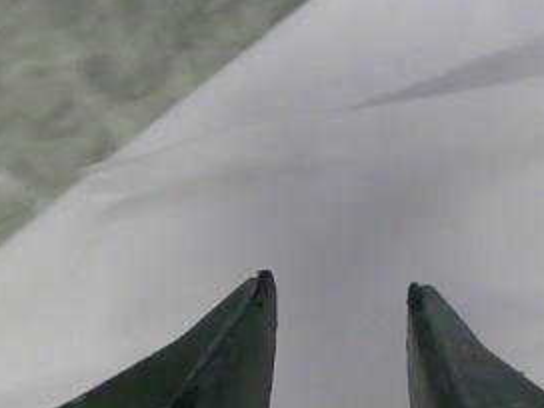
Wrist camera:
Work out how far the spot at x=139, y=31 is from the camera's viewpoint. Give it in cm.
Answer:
23.9
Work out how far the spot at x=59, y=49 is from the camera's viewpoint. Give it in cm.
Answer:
23.8
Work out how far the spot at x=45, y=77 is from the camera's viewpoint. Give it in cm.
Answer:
23.8
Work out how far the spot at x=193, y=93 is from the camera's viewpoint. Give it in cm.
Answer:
23.9
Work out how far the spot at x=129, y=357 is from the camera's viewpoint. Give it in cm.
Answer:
23.9
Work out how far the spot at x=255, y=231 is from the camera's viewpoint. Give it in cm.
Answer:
24.0
